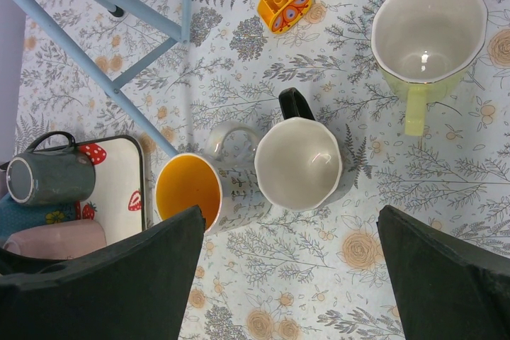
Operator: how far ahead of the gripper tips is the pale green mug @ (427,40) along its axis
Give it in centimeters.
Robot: 24.1 centimeters
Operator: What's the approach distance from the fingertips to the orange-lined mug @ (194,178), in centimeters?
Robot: 14.2 centimeters
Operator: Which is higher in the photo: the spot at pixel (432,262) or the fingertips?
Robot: the fingertips
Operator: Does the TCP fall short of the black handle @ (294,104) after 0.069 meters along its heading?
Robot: yes
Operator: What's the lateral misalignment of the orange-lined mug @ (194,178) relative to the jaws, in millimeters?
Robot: 113 millimeters to the left
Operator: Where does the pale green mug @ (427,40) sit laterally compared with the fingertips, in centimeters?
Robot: 14.8 centimeters to the right
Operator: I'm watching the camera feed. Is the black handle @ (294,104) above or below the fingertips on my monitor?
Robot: above
